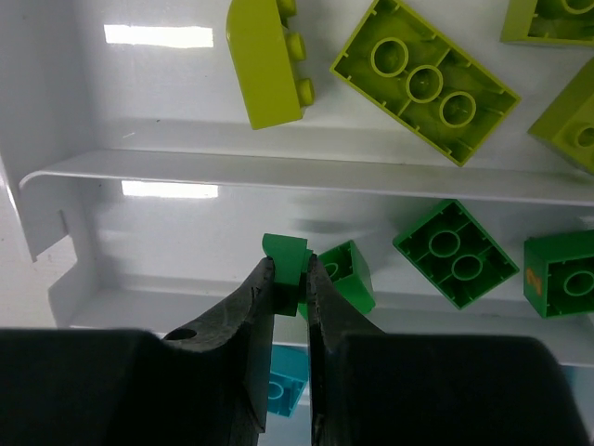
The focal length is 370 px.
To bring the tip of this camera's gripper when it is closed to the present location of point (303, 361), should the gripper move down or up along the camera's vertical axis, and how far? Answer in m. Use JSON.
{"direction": "down", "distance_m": 0.059}

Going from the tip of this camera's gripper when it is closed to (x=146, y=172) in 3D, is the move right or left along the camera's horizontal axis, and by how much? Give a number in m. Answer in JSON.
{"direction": "left", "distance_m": 0.057}

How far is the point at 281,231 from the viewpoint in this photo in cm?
18.2

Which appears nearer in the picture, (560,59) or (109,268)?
(560,59)

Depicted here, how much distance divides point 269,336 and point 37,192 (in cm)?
11.6

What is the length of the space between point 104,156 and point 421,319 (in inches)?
6.81

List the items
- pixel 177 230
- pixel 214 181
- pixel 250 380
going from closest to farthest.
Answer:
pixel 250 380
pixel 214 181
pixel 177 230

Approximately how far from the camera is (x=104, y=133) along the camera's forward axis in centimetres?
16.8

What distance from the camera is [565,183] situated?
14.8cm

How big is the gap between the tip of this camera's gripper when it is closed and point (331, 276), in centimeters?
2.4

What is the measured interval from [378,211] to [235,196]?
2.70 inches

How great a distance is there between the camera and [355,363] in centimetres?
3.2

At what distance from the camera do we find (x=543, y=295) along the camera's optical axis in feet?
0.524

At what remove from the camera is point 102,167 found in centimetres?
14.6

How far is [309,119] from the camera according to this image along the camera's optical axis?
6.26 inches

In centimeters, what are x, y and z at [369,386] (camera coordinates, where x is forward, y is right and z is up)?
(3.1, 0.6, -1.4)

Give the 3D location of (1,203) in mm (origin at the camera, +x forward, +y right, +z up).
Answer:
(190, -159, 9)

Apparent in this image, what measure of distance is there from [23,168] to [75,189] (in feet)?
0.104

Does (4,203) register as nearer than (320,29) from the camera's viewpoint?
No

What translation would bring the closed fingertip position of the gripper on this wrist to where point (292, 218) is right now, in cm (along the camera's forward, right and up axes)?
(2.9, 0.0, 2.0)

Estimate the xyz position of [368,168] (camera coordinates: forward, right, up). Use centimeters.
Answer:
(15.6, 2.8, 2.2)

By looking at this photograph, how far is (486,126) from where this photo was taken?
13.7 centimetres

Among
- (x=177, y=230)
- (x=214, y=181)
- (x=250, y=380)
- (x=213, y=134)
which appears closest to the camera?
(x=250, y=380)

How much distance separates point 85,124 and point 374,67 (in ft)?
0.429

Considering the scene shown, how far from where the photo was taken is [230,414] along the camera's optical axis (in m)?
0.065

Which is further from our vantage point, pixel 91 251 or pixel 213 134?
pixel 91 251

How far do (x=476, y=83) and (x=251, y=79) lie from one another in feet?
0.275
